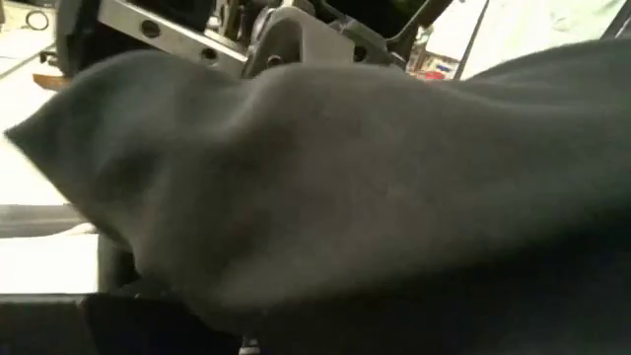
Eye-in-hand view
| the spot at (87,332) distance to camera (metres) | 0.03 |
| depth to the spot at (102,24) (metres) | 0.12 |
| the spot at (210,54) distance to camera (metres) | 0.13 |
| which farther the spot at (88,44) vs the spot at (37,273) | spot at (37,273) |
| shallower of the spot at (102,20) and the spot at (18,228) | spot at (102,20) |
